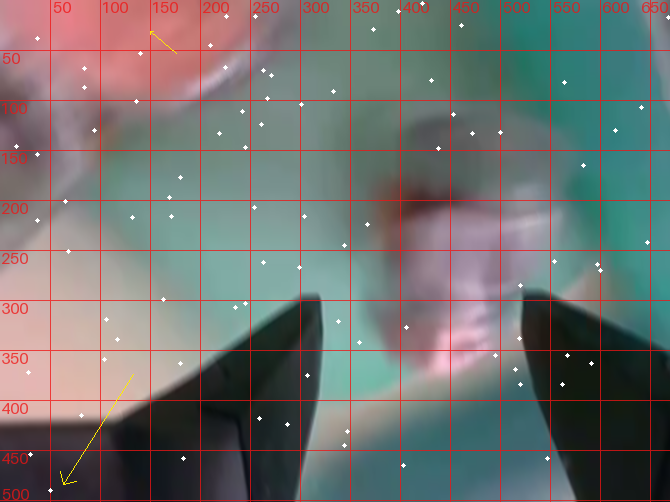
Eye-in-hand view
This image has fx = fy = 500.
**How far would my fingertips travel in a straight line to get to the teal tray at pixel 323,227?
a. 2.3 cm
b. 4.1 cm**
b

